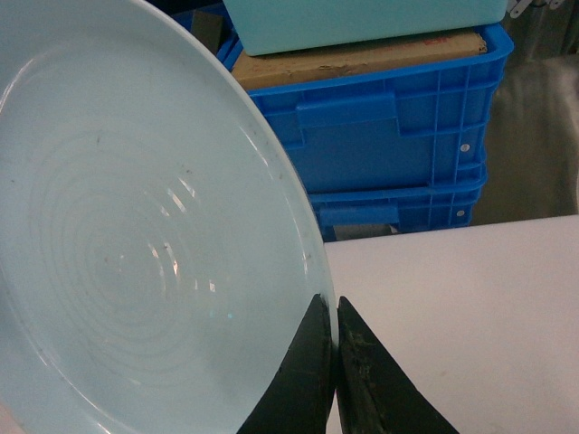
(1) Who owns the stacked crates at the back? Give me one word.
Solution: Unknown
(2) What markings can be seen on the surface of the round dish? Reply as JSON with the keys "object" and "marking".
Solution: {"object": "round dish", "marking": "faint concentric rings"}
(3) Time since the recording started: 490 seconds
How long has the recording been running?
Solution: 490 seconds
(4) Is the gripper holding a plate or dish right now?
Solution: Yes, the black gripper has hold of a round dish by its rim.
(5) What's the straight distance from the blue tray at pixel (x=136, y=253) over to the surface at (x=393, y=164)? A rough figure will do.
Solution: The blue tray at pixel (x=136, y=253) and the surface at (x=393, y=164) are 36 centimetres apart.
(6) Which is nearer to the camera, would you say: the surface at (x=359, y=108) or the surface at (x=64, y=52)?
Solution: Weighing the surface at (x=359, y=108) against the surface at (x=64, y=52) for camera distance, the nearer is the surface at (x=64, y=52).
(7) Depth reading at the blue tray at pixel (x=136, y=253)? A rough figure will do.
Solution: Along the camera's viewing axis, the blue tray at pixel (x=136, y=253) is 13 centimetres out.
